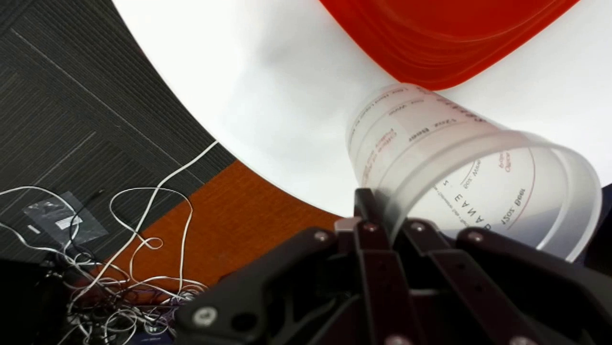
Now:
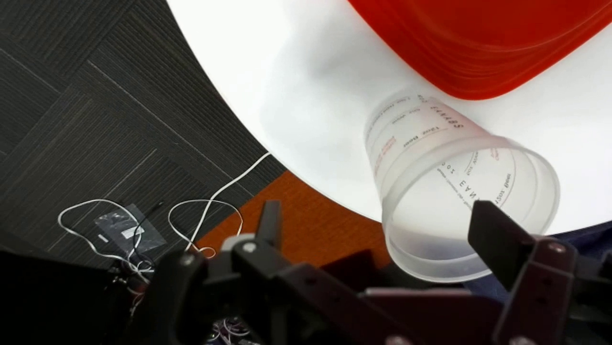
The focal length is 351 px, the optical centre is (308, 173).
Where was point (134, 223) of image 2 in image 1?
[70, 212]
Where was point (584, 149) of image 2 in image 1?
hidden
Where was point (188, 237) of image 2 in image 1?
[133, 227]
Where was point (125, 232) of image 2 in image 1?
[60, 222]
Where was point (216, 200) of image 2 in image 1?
[163, 188]
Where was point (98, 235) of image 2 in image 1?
[28, 225]
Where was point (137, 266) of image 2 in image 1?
[75, 259]
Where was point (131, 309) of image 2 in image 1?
[68, 304]
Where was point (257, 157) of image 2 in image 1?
[208, 144]
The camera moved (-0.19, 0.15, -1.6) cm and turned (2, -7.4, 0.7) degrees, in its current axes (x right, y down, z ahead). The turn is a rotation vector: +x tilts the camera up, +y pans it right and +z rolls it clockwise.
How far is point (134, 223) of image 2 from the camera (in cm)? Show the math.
Match in image 1: (70, 212)
Lens distortion: small
Corrected for the turn = (70, 212) rotated by (-2, 7.4, -0.7) degrees = (131, 224)
Disparity in x = 131 - 134 = -3 px, too small to triangulate
Depth by eye ≈ 128.9 cm
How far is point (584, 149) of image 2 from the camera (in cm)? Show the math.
Match in image 1: hidden, so can't triangulate
Depth by eye ≈ 31.5 cm
